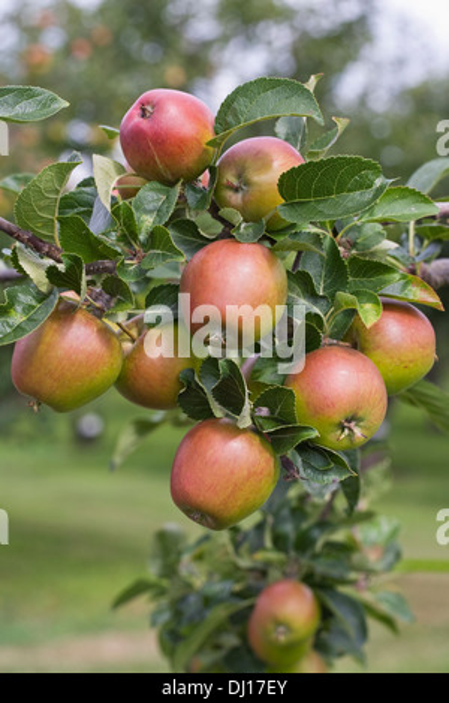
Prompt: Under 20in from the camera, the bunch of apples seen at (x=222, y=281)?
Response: no

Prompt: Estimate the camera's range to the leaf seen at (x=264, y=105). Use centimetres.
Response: 87cm

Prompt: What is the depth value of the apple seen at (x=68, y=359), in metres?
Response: 0.90m

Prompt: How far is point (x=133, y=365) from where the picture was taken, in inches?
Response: 37in

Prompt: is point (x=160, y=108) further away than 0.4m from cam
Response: yes

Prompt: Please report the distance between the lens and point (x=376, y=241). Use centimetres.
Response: 95cm

